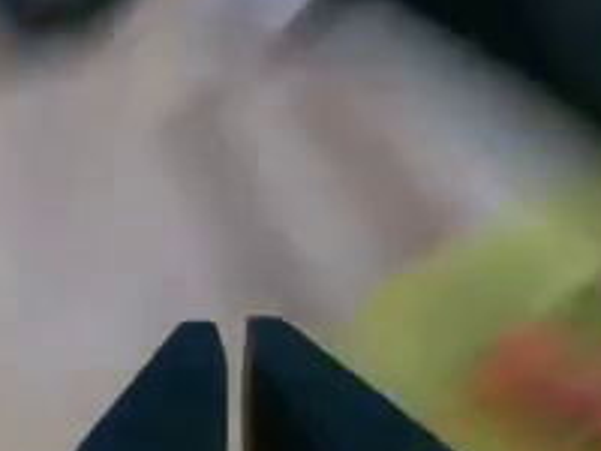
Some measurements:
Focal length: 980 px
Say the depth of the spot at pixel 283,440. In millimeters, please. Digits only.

80

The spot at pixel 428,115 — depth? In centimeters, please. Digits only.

39.2

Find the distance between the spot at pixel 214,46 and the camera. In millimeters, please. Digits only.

431

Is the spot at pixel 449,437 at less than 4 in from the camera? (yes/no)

no

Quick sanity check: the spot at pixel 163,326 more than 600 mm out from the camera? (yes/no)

no

